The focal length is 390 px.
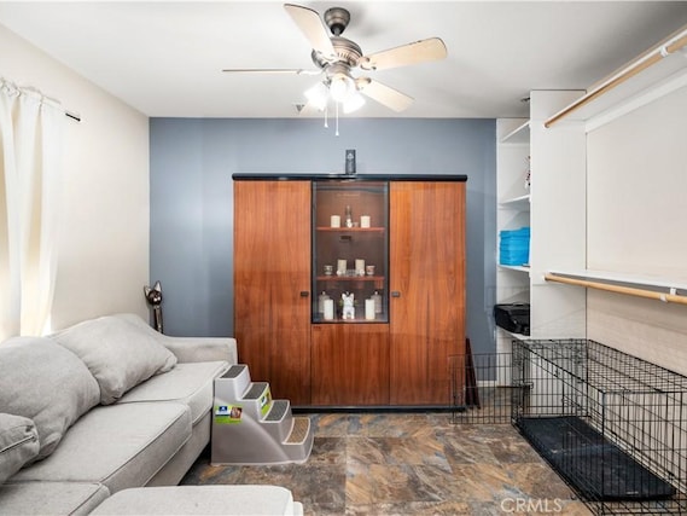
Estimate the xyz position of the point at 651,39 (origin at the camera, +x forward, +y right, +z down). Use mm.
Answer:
(2115, 1739, -1234)

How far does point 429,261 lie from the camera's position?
3.02m

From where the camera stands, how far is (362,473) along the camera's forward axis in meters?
2.24

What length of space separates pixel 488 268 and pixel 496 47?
6.31 ft

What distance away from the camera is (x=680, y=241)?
194 centimetres

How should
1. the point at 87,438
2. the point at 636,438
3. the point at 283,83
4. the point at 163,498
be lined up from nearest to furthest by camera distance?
the point at 163,498 → the point at 87,438 → the point at 636,438 → the point at 283,83

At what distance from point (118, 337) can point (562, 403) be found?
309cm

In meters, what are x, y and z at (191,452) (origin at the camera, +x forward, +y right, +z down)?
(2.18, -0.84, 1.08)

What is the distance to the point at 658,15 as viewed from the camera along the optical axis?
6.20 feet

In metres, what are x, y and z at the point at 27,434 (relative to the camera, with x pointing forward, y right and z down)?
(1.37, -1.08, 0.60)

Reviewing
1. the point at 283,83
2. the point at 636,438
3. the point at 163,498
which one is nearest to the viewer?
the point at 163,498

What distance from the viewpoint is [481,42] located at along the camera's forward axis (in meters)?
2.18

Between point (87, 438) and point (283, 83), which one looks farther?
point (283, 83)

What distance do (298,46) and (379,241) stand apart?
1499mm

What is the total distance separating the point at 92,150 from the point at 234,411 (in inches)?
82.3

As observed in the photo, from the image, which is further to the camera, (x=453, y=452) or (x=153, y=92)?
(x=153, y=92)

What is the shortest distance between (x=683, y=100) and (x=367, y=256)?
215cm

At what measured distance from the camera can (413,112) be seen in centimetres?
335

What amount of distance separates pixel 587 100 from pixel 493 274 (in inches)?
67.8

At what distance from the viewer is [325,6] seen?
186 cm

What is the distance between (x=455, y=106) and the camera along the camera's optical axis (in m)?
3.19

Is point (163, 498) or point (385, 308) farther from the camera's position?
point (385, 308)

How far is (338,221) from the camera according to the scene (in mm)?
3188
